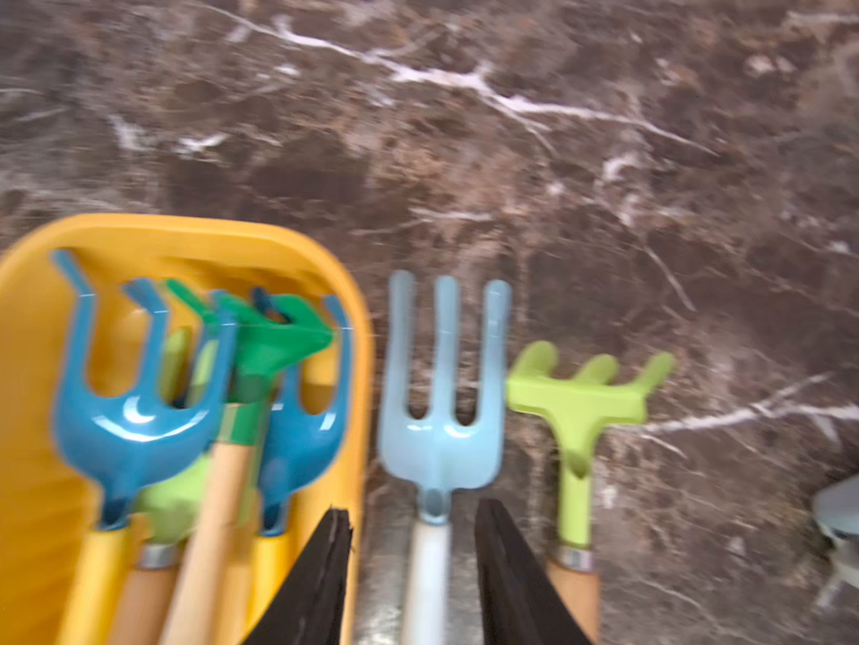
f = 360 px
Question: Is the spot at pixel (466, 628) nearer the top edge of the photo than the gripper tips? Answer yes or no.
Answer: No

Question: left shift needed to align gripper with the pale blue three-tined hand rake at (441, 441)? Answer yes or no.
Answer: No

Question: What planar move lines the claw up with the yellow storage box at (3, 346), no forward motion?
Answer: Left: 171 mm, up: 11 mm

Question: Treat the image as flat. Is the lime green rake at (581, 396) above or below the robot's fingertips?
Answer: Above

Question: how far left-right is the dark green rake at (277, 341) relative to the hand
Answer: Left: 65 mm

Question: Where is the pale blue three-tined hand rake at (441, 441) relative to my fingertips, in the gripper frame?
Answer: Right: 19 mm, down: 48 mm, forward: 81 mm

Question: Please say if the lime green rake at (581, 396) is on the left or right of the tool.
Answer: Right

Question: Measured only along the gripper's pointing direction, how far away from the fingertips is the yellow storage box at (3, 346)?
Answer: Roughly 69 mm

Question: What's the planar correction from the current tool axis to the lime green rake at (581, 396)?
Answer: Right: 93 mm, down: 29 mm

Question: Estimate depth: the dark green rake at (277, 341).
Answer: Roughly 185 mm

